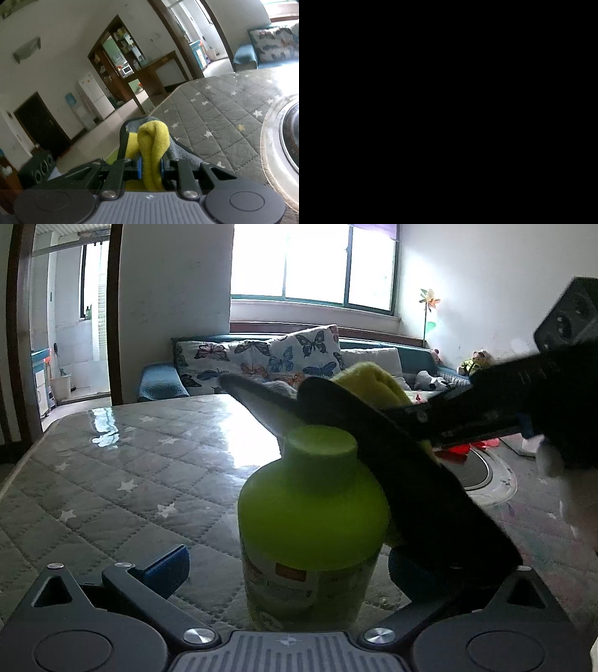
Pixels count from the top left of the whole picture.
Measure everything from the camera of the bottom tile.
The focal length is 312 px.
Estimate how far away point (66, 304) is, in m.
2.72
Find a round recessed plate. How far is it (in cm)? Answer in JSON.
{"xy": [484, 469], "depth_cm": 37.4}
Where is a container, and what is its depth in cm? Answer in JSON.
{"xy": [309, 499], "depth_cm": 10.4}
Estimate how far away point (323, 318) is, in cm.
263.0
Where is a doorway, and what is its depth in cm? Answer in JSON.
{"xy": [71, 303], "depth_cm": 275.0}
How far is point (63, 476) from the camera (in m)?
0.29
